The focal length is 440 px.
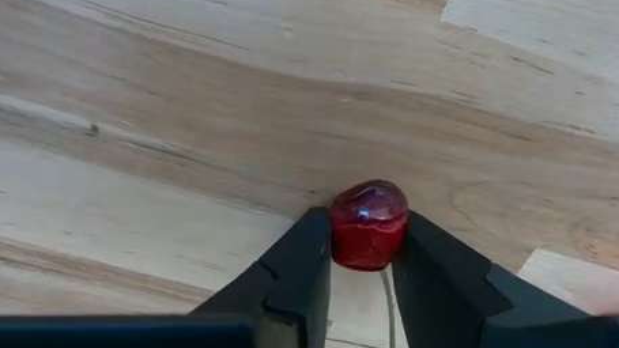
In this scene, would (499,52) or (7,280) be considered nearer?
(499,52)

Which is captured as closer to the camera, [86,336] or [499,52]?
[86,336]

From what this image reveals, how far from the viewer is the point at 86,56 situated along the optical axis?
0.308 feet

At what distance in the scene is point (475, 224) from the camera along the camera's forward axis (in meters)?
0.108

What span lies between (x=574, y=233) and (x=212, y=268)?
0.094m

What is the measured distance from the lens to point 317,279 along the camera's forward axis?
0.070 metres

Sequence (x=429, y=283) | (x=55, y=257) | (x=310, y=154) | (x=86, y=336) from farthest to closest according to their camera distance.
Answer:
(x=55, y=257), (x=310, y=154), (x=429, y=283), (x=86, y=336)

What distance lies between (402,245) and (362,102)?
0.103 ft

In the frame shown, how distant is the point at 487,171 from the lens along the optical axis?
0.100 meters

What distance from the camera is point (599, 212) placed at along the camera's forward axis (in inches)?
4.05

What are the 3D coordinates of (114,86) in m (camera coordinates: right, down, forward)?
(-0.042, -0.019, 0.097)

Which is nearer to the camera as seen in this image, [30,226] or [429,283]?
[429,283]

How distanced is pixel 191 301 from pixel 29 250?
4.6 centimetres

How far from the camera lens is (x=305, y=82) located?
9.3 cm

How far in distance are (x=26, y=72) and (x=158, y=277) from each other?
62 millimetres

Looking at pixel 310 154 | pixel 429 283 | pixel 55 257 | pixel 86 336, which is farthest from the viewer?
pixel 55 257

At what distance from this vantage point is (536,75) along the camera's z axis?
8.7cm

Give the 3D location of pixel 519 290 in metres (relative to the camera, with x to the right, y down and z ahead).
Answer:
(0.031, 0.017, 0.065)

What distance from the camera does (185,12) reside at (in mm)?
87

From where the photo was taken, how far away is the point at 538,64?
86 mm

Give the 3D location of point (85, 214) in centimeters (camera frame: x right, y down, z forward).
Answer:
(-5.8, 1.0, 11.6)

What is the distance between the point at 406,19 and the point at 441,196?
0.140 feet

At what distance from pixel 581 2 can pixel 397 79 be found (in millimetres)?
37
